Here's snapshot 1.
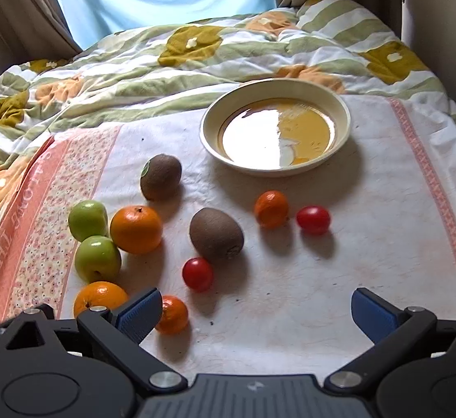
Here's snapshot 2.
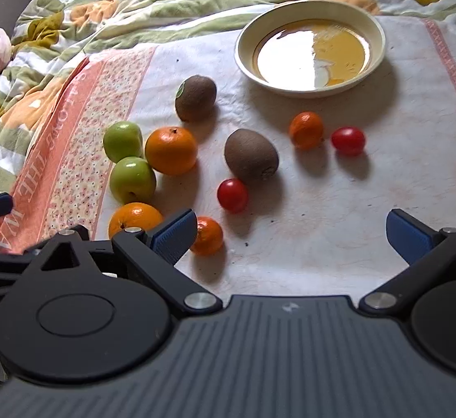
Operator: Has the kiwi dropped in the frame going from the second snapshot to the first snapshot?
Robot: Yes.
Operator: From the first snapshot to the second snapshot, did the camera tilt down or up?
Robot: Down.
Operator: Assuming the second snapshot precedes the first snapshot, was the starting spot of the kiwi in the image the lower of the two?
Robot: No.
